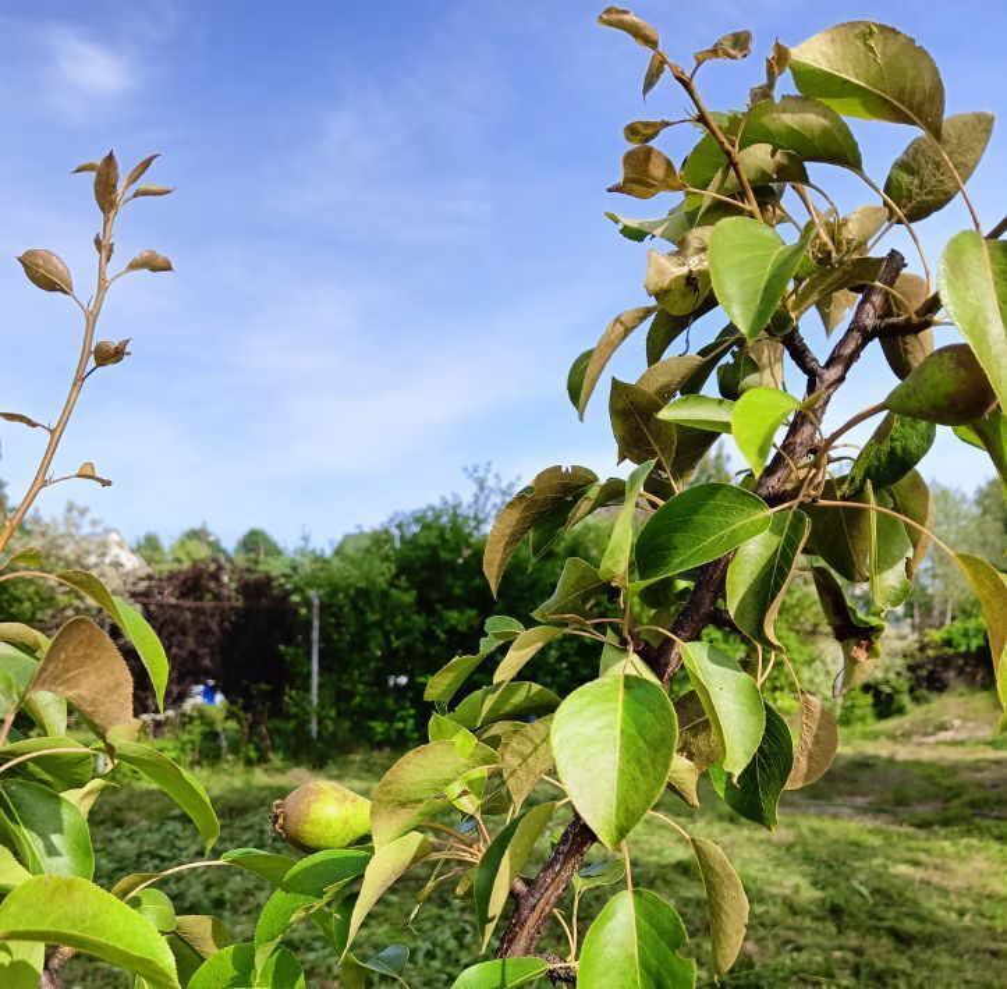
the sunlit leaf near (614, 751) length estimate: 6cm
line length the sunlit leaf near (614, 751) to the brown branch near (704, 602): 12cm
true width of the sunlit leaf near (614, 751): 4cm
